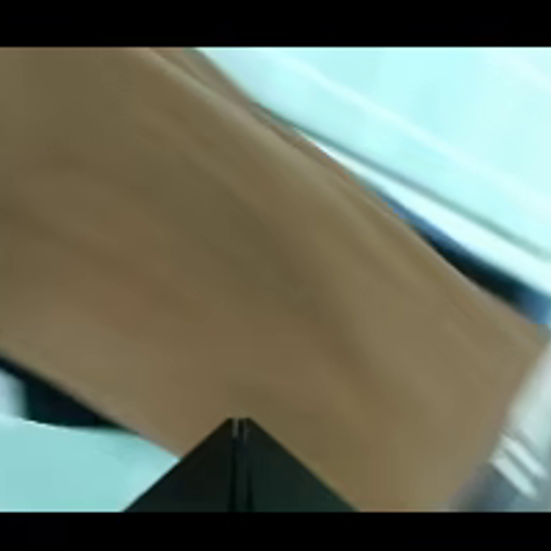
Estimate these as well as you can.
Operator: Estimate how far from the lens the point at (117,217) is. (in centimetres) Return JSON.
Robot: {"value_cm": 34.9}
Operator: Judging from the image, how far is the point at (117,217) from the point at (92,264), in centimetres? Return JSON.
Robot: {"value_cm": 3.0}
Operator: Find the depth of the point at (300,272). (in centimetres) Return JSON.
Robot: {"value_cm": 36.9}
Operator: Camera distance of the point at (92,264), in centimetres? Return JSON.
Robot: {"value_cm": 34.8}
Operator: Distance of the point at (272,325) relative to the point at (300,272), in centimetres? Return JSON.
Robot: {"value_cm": 3.5}
